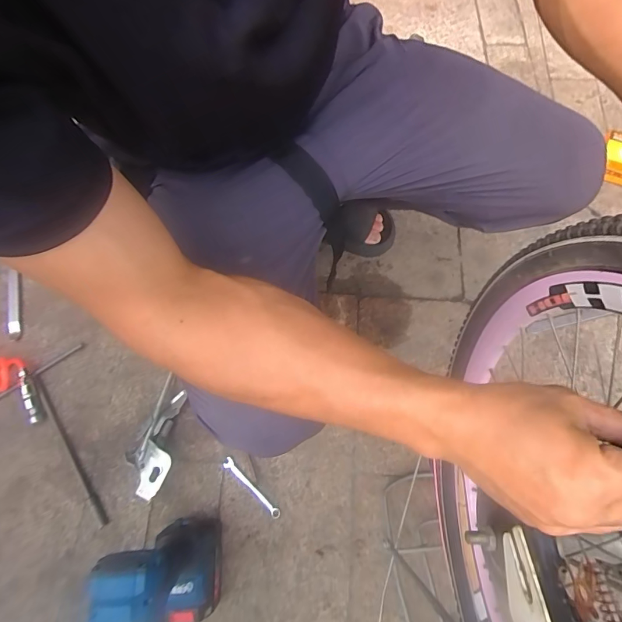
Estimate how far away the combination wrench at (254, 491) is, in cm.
58.8
